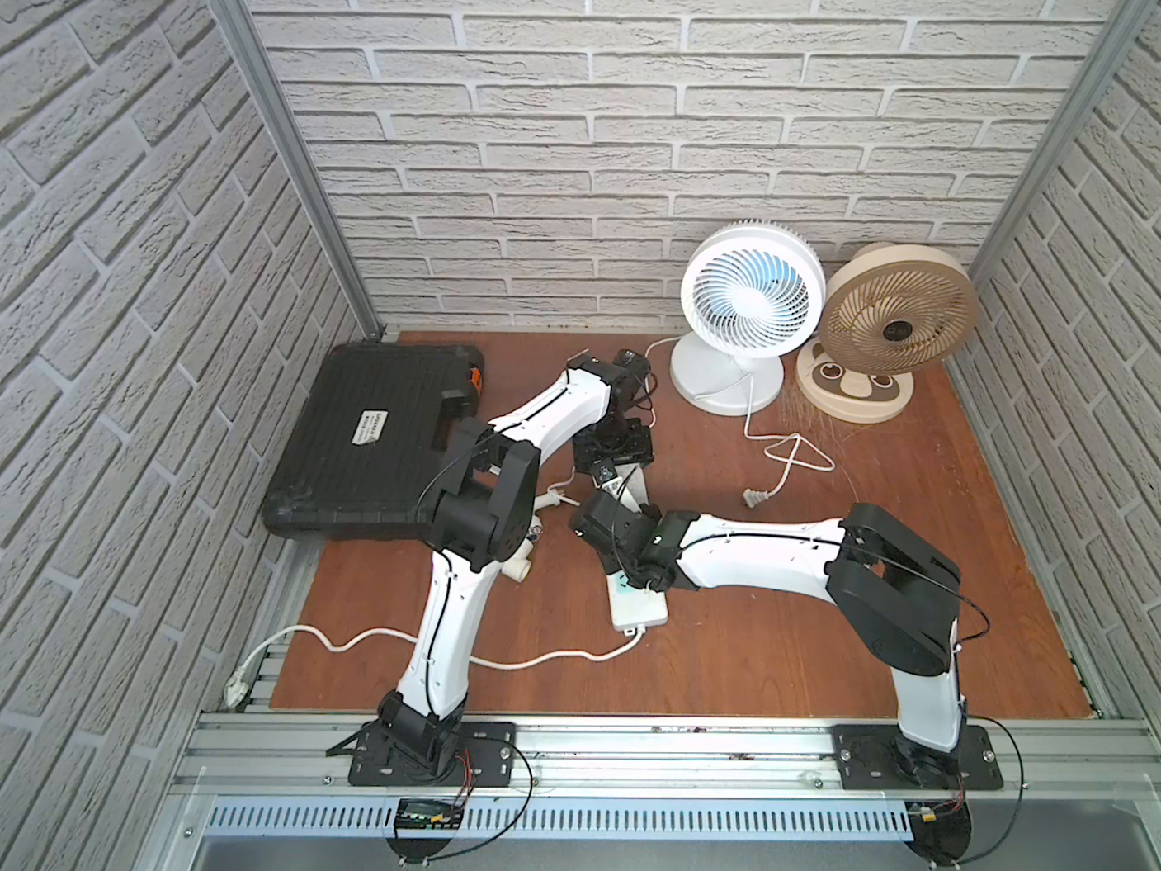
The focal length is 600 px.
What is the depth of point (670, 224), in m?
1.076
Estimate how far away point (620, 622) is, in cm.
83.3
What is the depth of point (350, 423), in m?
0.984
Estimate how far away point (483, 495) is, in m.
0.607
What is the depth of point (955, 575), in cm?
52.4
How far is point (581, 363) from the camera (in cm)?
76.7
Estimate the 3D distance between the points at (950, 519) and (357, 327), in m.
1.158
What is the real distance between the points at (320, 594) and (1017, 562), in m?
1.064
